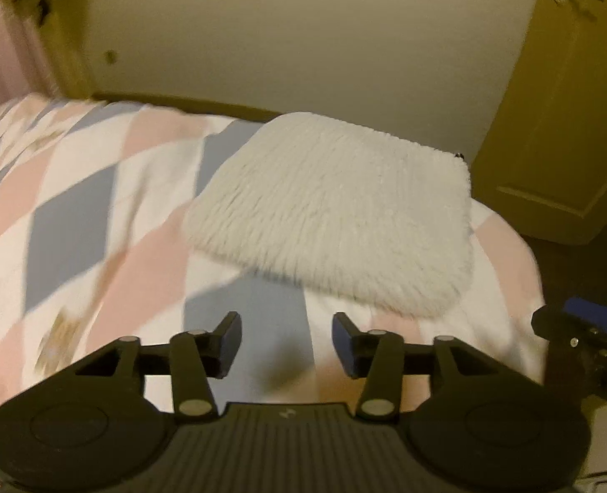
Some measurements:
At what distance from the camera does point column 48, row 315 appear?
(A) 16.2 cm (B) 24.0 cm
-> B
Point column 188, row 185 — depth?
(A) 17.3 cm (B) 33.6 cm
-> B
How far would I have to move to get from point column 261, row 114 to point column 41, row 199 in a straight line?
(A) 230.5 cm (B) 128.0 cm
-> B
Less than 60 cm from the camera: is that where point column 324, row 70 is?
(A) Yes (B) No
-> B
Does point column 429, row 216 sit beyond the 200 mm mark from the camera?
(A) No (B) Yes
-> B
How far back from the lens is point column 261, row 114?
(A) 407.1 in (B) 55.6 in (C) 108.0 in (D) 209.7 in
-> B
